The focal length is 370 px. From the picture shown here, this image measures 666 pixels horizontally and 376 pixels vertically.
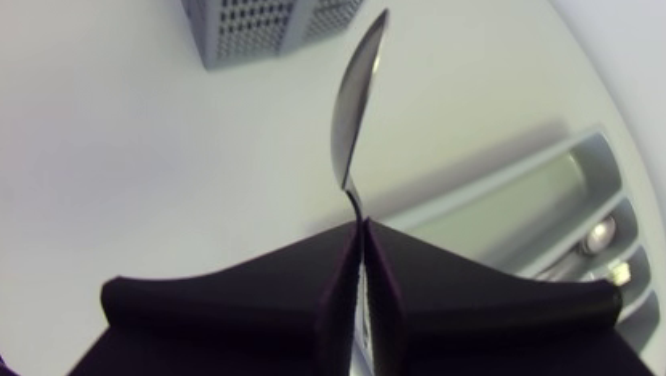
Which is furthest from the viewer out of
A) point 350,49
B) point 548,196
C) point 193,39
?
point 548,196

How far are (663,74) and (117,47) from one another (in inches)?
28.54

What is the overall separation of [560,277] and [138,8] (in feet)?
1.638

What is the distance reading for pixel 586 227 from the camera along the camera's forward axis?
0.293m

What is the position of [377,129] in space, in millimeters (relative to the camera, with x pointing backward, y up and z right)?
(-314, 51, 39)

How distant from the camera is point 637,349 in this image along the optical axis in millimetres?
286

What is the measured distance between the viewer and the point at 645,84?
16.42 inches

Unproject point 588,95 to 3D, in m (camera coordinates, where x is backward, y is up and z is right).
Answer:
(-0.441, 0.128, 0.385)

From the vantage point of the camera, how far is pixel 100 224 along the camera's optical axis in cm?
22.6

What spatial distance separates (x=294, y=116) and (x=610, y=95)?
1.822ft

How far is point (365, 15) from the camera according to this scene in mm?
344

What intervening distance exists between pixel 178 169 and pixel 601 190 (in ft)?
1.450

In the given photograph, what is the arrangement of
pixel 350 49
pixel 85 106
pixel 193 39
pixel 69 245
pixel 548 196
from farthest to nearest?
pixel 548 196 → pixel 350 49 → pixel 193 39 → pixel 85 106 → pixel 69 245

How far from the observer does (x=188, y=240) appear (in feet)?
0.805

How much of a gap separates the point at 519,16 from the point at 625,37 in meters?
0.207

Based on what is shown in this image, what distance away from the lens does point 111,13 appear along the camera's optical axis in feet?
0.855

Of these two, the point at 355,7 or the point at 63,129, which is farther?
the point at 355,7

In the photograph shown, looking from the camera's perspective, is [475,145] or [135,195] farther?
[475,145]

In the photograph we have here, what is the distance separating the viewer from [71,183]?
225mm

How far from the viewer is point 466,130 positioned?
0.345m

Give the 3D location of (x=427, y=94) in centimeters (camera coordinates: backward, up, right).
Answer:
(-34.1, 9.1, 9.3)

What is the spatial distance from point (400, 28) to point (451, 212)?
199 mm

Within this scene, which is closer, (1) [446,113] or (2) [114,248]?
(2) [114,248]
